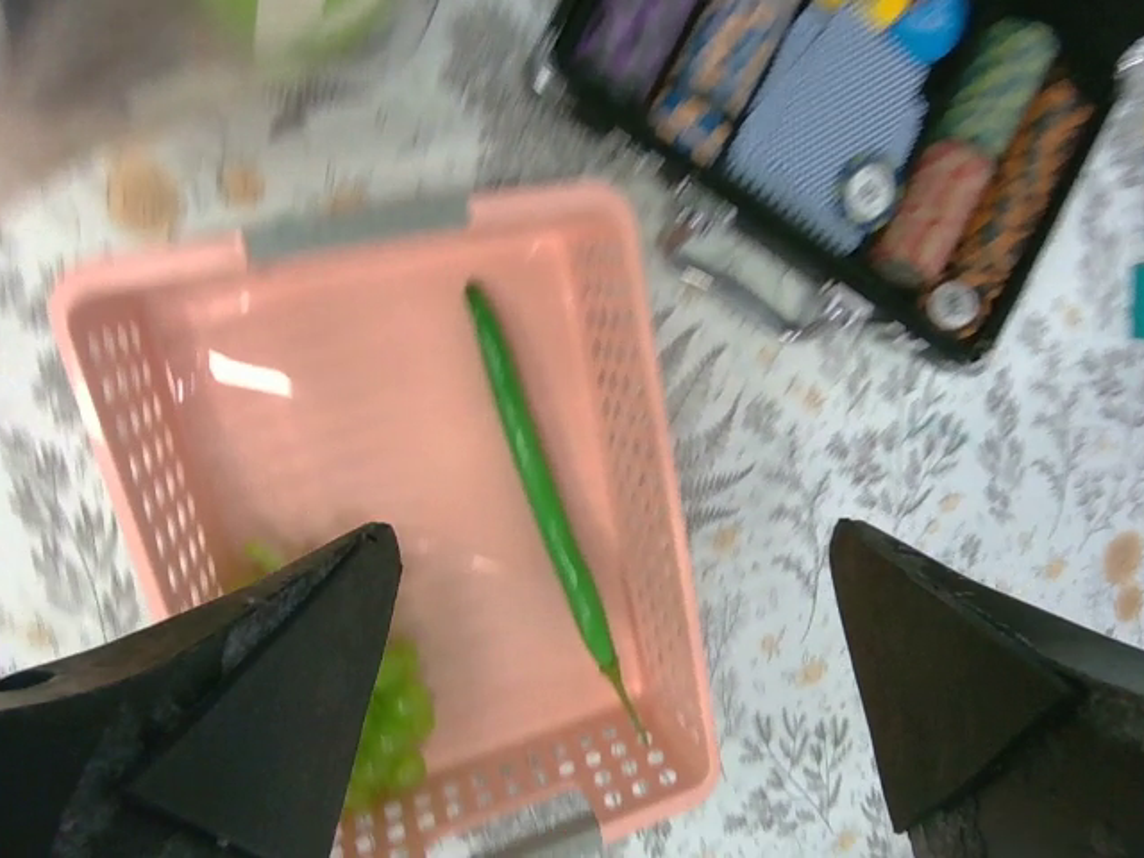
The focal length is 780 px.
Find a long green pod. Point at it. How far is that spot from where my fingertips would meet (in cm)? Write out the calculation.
Where the fingertips would meet: pixel (612, 533), depth ~ 14.9 cm
Long green pod: pixel (533, 469), depth ~ 38.8 cm
Forward = object depth - fingertip depth = 38.8 - 14.9 = 23.9 cm
Right of the fingertips ~ -4.1 cm
Down from the fingertips ~ -0.3 cm
Straight-line distance = sqrt(forward**2 + right**2 + down**2) = sqrt(23.9**2 + (-4.1)**2 + (-0.3)**2) = 24.3 cm
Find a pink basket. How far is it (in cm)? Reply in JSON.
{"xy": [270, 349], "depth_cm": 35.2}
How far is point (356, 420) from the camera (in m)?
0.37
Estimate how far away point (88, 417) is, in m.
0.26
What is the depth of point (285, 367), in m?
0.36
